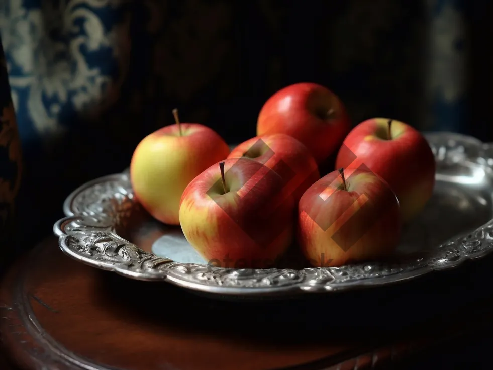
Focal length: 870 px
Going by longest dimension, the larger of the pile of apple at pixel (287, 182) and the apple at pixel (172, 166) is the pile of apple.
In camera coordinates, the apple at pixel (172, 166) has a depth of 63.1 cm.
Measured in 3D, the distance from the apple at pixel (172, 166) to the pile of apple at pixel (287, 182) is 9.8 cm.
